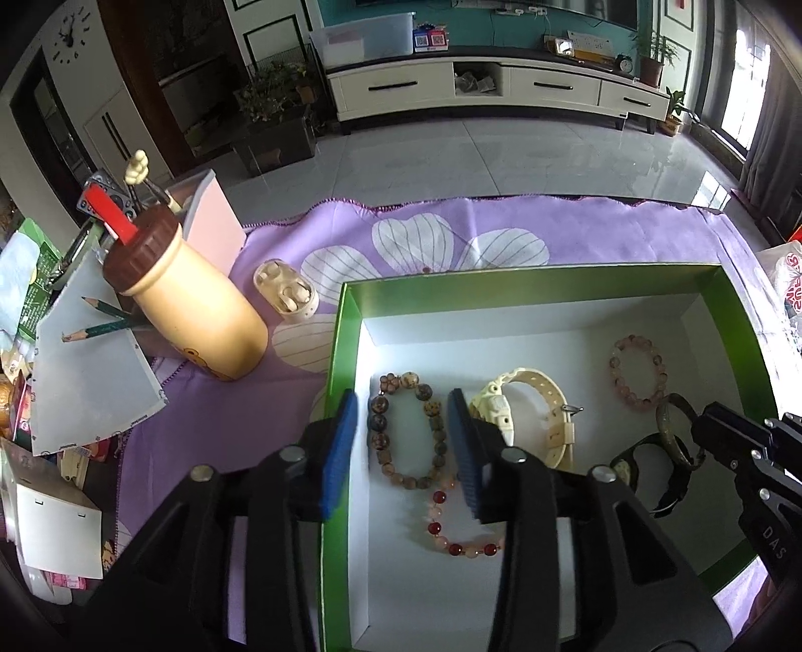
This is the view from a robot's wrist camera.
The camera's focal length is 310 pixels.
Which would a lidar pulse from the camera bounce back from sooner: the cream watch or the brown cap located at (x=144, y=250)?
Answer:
the brown cap
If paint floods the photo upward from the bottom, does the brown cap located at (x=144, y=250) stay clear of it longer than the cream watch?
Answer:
yes
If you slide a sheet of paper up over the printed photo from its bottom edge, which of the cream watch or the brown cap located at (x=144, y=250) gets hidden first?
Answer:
the cream watch
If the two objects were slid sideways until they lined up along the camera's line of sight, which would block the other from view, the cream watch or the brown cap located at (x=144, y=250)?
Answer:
the brown cap
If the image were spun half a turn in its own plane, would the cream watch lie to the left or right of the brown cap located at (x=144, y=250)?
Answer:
left
